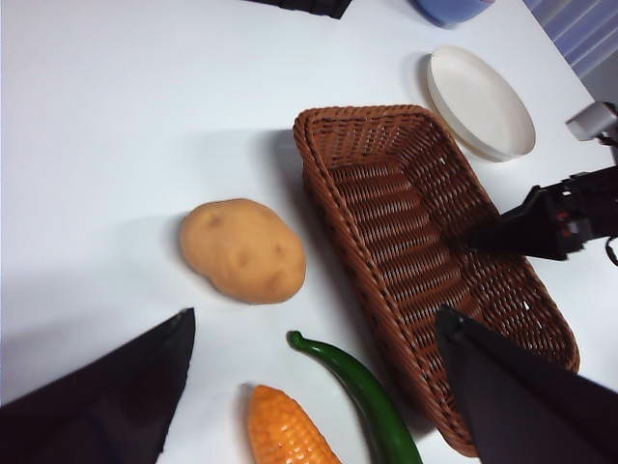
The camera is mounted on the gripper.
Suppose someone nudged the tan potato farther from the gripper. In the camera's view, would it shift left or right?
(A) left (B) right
(A)
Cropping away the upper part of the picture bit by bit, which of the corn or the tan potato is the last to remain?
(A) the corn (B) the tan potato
(A)
